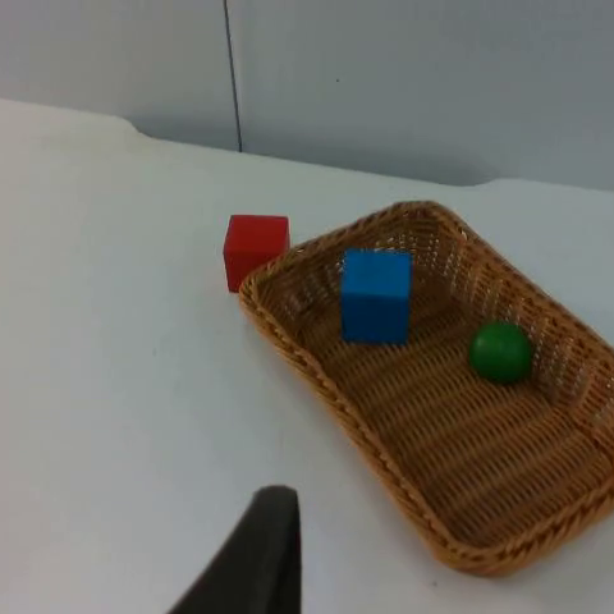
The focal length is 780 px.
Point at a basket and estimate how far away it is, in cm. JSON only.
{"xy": [337, 397], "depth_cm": 49.7}
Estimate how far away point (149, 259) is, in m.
0.691
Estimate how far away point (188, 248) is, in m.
0.700
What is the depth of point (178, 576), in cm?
48.2
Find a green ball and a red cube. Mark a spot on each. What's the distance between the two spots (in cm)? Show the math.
Green ball: pixel (502, 353), depth ≈ 54.6 cm
Red cube: pixel (256, 250), depth ≈ 62.3 cm
Gap across the image ≈ 19.7 cm
Depth gap = 62.3 - 54.6 = 7.7 cm
Total distance = √(gap across the image² + depth gap²) = √(19.7² + 7.7²) = 21.2 cm
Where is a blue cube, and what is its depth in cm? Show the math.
Pixel: (377, 296)
Opposite edges: (376, 250), (376, 343)
Span in the image = 343 - 250 = 93 px
Real span ≈ 7.0 cm
Depth = focal length · real span / span in the image = 780 · 7.0 / 93 = 58.7 cm
